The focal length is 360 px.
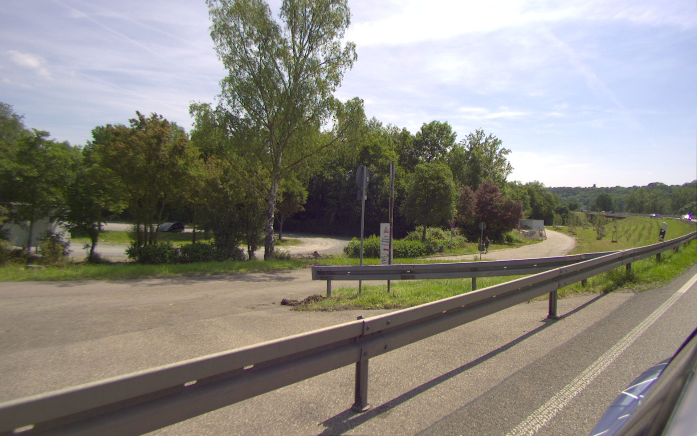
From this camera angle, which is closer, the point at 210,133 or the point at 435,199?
the point at 210,133

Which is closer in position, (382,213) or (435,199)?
(435,199)

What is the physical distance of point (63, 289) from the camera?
9333 millimetres

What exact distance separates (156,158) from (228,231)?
6.53 meters

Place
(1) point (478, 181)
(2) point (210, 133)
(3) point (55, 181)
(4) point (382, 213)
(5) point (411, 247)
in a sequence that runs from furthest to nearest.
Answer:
(1) point (478, 181)
(4) point (382, 213)
(5) point (411, 247)
(3) point (55, 181)
(2) point (210, 133)

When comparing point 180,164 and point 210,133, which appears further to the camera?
point 180,164

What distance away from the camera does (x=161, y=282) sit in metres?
11.1

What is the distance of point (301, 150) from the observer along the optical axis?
56.1 feet

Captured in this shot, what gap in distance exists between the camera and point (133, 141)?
21482mm

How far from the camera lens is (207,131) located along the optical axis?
703 inches

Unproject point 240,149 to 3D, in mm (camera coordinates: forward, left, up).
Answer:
(18698, 5359, 3215)

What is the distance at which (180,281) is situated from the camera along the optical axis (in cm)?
1135

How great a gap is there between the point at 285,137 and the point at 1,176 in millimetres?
15676

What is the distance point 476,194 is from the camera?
169 ft

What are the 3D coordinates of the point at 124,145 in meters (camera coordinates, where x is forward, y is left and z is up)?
(21.05, 12.80, 3.83)

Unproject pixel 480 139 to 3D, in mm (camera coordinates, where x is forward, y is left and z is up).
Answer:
(72451, -27447, 14438)

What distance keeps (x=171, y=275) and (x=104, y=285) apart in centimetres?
226

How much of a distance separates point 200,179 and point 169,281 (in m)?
14.2

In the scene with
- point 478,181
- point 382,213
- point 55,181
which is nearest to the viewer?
point 55,181

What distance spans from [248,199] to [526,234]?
53.4 meters

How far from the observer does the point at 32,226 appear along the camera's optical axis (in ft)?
70.1

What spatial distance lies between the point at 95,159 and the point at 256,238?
10.7m

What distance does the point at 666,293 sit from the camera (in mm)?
6947
